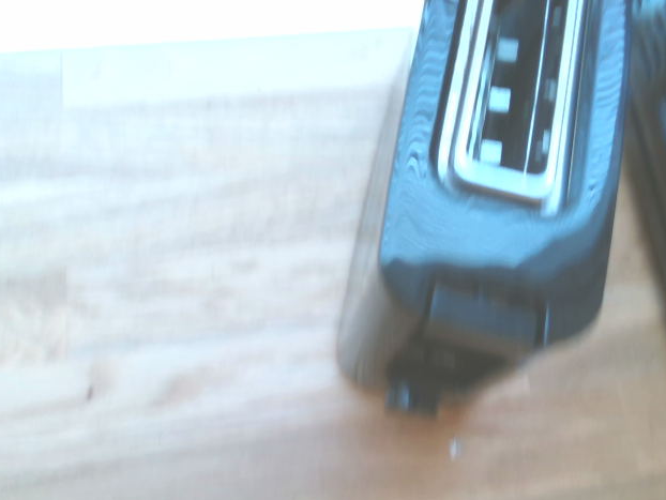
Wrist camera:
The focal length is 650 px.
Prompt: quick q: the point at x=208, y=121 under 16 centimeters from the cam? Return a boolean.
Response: false

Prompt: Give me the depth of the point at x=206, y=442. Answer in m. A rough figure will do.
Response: around 0.31 meters

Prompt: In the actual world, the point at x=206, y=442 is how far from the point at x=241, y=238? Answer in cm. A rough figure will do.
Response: around 11 centimeters

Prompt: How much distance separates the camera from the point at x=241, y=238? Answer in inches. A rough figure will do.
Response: around 14 inches

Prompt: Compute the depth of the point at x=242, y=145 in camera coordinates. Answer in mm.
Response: around 369 millimeters

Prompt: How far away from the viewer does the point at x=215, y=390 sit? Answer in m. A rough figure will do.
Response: around 0.32 meters

